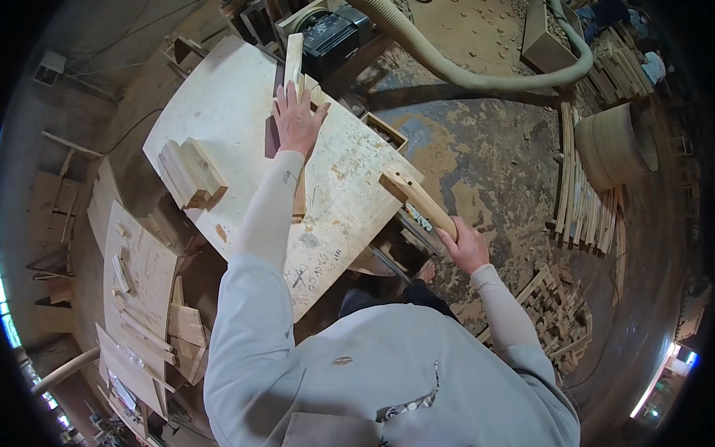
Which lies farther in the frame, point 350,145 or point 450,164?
point 450,164

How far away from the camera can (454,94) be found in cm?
137.3

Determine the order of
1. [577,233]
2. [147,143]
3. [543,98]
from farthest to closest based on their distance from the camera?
[543,98] → [577,233] → [147,143]

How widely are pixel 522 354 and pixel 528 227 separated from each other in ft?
5.227

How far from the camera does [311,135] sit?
0.500m

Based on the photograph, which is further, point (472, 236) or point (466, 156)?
point (466, 156)

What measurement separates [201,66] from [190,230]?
0.765 meters

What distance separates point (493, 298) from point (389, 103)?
4.678 ft

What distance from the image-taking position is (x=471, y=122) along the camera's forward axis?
1461mm

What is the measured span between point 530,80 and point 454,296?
1.890 m

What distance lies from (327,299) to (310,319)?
0.300 metres

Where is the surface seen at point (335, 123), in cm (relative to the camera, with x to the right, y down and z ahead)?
(-5.4, -24.7, 54.8)

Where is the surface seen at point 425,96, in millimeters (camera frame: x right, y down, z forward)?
(479, -887, 1442)

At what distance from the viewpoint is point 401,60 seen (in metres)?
1.456

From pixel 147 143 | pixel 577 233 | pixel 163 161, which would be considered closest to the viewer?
pixel 163 161

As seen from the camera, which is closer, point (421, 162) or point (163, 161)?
point (163, 161)

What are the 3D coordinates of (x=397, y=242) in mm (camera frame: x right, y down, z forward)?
(136, 65, 806)

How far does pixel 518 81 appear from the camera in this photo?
131.4 cm

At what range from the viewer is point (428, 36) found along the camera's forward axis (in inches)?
58.49

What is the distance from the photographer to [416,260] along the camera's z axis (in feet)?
2.679

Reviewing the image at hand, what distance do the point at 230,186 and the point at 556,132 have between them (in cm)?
241.9

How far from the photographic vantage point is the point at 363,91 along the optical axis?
4.843 feet

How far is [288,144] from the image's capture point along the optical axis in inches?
18.76
